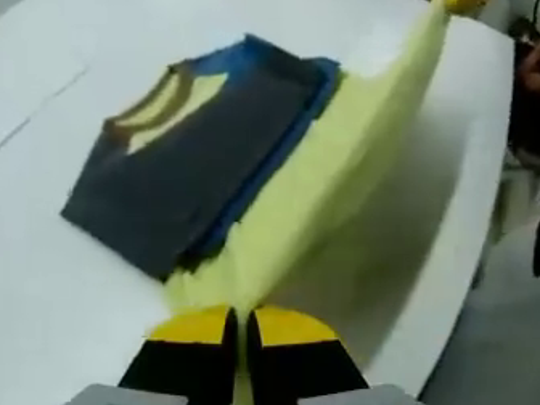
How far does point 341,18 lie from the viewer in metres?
0.486

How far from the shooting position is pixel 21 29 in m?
0.560

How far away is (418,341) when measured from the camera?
251 mm

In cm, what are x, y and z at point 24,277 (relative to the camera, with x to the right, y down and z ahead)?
(-25.0, 8.7, 28.3)

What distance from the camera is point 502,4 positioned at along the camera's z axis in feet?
3.859

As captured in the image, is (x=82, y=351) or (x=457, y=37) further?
(x=457, y=37)

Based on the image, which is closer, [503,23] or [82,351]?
[82,351]

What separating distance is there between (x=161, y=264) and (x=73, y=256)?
0.336 ft

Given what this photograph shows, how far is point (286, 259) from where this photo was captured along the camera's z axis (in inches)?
5.56

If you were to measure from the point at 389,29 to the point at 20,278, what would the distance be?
0.606m

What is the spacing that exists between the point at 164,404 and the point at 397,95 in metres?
0.215

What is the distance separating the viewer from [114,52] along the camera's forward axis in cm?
46.7

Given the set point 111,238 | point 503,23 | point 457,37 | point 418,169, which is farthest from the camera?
point 503,23

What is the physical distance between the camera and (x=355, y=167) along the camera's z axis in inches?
7.17

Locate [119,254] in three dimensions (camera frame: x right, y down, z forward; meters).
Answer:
(-0.139, 0.052, 0.295)

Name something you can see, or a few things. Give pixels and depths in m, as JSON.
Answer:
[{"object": "dark grey shirt", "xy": [177, 163], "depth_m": 0.337}, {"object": "blue garment", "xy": [314, 110], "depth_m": 0.365}, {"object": "pale yellow garment", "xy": [336, 187], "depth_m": 0.169}]

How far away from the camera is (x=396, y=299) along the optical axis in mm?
271

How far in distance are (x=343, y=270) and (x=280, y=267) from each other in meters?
0.163
